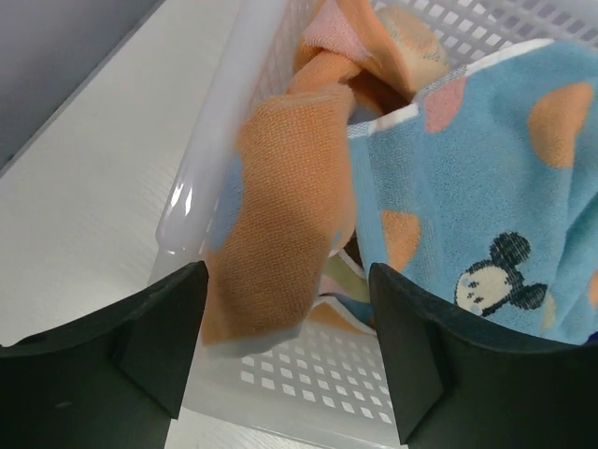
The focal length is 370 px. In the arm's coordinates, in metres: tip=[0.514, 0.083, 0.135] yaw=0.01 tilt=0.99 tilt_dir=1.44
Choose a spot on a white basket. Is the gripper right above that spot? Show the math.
White basket: pixel (316, 390)
Going straight down, the gripper lands at: (287, 269)
Gap right in the image ≈ 0.019 m
Gap up in the image ≈ -0.060 m
Image right, in the arm's axes = (cos(yaw), sin(yaw)) = (cos(0.01), sin(0.01)) = (1.000, 0.010)
Image up, in the arm's axes = (-sin(yaw), cos(yaw)) = (-0.010, 1.000)
Move = gap right × image right + gap up × image up = 0.019 × (1.000, 0.010) + (-0.060) × (-0.010, 1.000) = (0.020, -0.060) m
Goal = tip + move = (0.514, 0.083) + (0.020, -0.060) = (0.534, 0.023) m
Length of the move = √(0.020² + (-0.060)²) = 0.063 m
Lined up (within 0.02 m)? 0.063 ≥ 0.02, so no
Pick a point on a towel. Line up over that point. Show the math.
Towel: pixel (476, 178)
Going straight down, the gripper lands at: (287, 269)
Gap right in the image ≈ 0.117 m
Gap up in the image ≈ 0.051 m
Image right, in the arm's axes = (cos(yaw), sin(yaw)) = (cos(0.01), sin(0.01)) = (1.000, 0.010)
Image up, in the arm's axes = (-sin(yaw), cos(yaw)) = (-0.010, 1.000)
Move = gap right × image right + gap up × image up = 0.117 × (1.000, 0.010) + 0.051 × (-0.010, 1.000) = (0.116, 0.052) m
Goal = tip + move = (0.514, 0.083) + (0.116, 0.052) = (0.630, 0.135) m
Length of the move = √(0.116² + 0.052²) = 0.127 m
Lined up before the move (within 0.02 m)? 0.127 ≥ 0.02, so no
